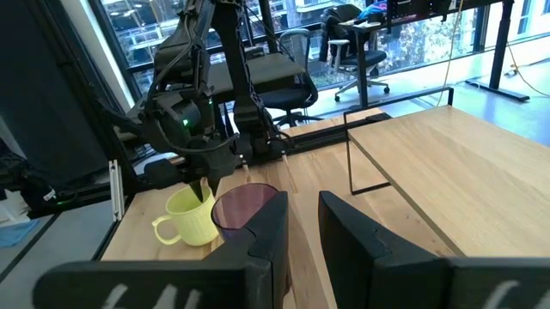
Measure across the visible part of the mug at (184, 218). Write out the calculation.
Actual size: about 10.5 cm
Edges: (181, 189), (187, 244)
Size in the image = sqrt((187 - 181)^2 + (244 - 189)^2) = 55 px
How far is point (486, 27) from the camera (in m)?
3.48
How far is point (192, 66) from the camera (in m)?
0.41
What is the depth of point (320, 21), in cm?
331.9
